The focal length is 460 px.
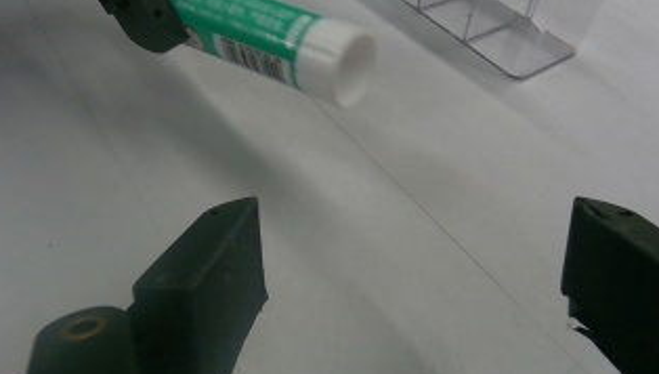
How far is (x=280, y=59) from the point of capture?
14.8 centimetres

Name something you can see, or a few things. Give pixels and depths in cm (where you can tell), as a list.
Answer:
- glue stick [267, 28]: 14.7 cm
- bench [433, 190]: 19.6 cm
- clear box [485, 1]

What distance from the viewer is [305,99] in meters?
0.23

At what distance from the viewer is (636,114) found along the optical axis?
22.9 centimetres

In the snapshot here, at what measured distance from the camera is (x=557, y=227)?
0.18 metres

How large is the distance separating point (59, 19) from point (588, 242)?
292 millimetres

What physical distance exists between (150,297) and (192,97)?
179 millimetres

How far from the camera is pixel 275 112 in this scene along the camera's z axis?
226mm

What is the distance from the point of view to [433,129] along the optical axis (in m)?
0.22

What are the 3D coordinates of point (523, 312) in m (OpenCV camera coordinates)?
(0.071, 0.046, 0.160)

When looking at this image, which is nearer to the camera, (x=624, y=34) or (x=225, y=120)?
(x=225, y=120)

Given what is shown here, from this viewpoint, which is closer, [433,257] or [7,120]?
[433,257]

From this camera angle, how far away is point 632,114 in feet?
0.75

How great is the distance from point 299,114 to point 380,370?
0.13 m

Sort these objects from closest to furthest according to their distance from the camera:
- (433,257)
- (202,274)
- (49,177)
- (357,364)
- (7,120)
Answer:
(202,274), (357,364), (433,257), (49,177), (7,120)

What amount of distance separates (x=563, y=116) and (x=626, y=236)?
171 mm

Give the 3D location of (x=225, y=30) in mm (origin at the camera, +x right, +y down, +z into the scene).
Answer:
(-34, -51, 155)

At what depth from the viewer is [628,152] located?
21.1cm
